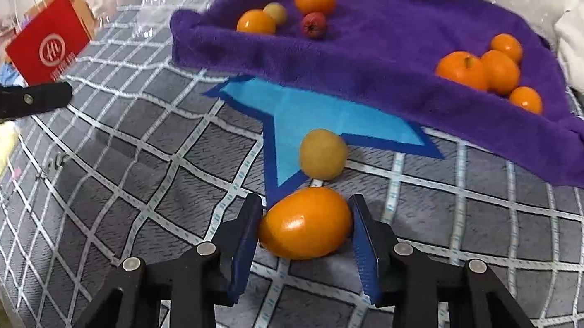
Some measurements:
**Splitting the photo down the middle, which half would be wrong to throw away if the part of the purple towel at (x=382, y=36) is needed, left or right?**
Right

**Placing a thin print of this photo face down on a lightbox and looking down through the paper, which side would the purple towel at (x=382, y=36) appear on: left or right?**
Left

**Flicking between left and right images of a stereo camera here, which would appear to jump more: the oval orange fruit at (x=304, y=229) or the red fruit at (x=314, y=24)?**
The oval orange fruit

